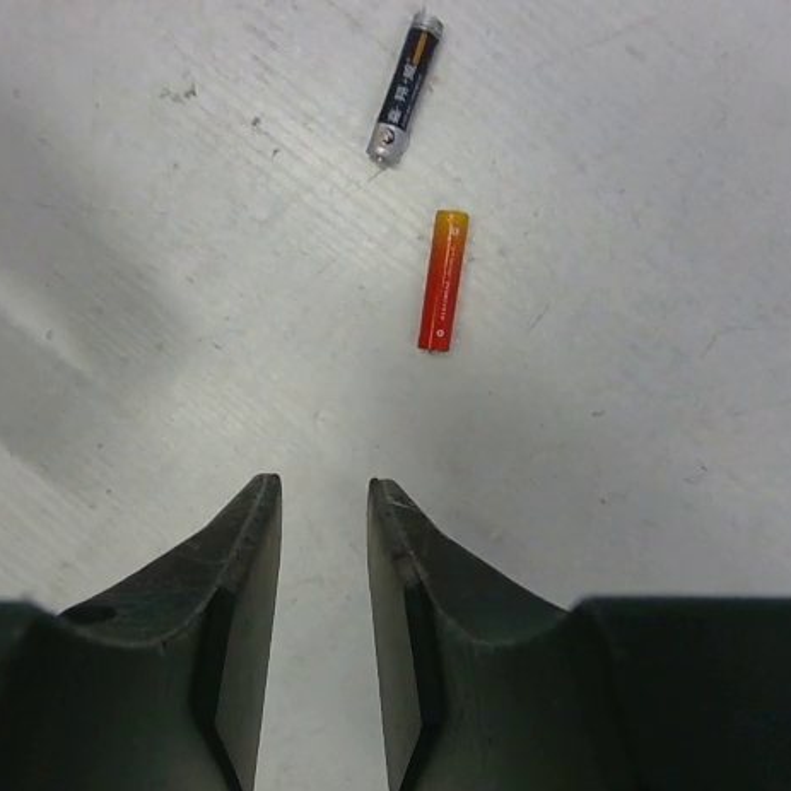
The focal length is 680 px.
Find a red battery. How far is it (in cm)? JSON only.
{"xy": [450, 229], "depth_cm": 20.3}
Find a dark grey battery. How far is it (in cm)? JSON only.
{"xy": [390, 140], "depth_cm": 20.2}
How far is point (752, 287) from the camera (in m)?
0.20
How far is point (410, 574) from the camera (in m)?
0.09
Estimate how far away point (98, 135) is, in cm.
22.0
